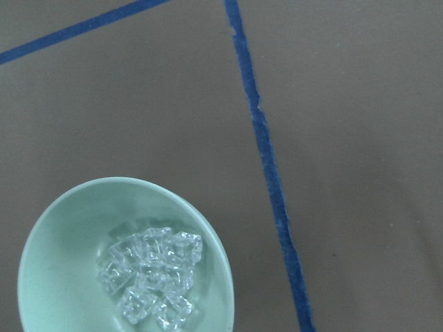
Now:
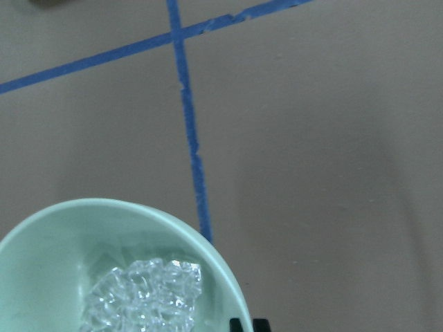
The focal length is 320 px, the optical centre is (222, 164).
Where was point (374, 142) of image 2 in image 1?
out of view
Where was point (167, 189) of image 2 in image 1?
[224, 152]
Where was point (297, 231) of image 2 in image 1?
[390, 187]
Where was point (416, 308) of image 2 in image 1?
out of view
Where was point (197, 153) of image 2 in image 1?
[259, 107]
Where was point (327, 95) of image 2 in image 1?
[414, 25]
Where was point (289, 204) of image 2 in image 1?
[378, 156]
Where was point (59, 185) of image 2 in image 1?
[92, 159]
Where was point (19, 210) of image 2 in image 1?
[46, 193]
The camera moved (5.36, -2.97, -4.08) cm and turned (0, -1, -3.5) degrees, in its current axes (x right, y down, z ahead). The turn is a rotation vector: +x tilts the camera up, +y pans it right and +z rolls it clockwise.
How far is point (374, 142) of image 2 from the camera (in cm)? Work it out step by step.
Match in image 1: out of view, so can't triangulate
Estimated depth ≈ 23.6 cm
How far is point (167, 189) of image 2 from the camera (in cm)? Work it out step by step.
Match in image 1: (224, 152)
Lens distortion: small
Without the rotation = (224, 152) rotated by (0, 1, 3.5) degrees = (230, 152)
Parallax in x = 230 − 167 = 63 px
Pixels from centre = 230 − 222 = 8 px
Depth = (focal length × move right − pixels from centre × move ahead) / parallax = (320 × 5.36 − 8 × (-4.08)) / 63 = (1715.2 − (-32.64)) / 63 = 1747.84 / 63 = 27.7 cm
